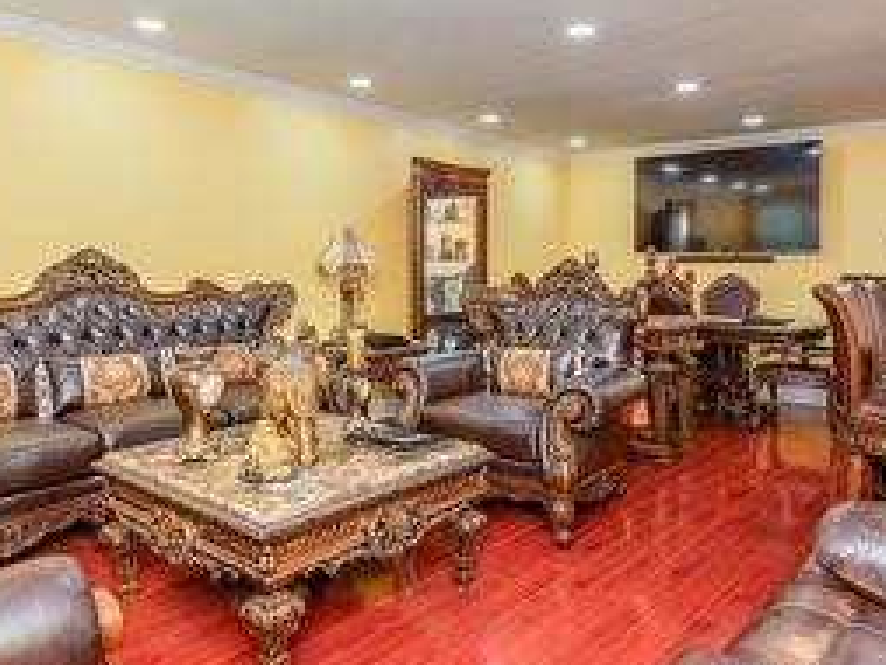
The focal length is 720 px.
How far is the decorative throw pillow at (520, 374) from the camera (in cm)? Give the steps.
Endpoints: (494, 371), (551, 371)
Physical span ≈ 31.1 cm
Span in the image = 551 - 494 = 57 px
Distance = focal length × physical span / span in the image = 720 × 31.1 / 57 = 392.8 cm
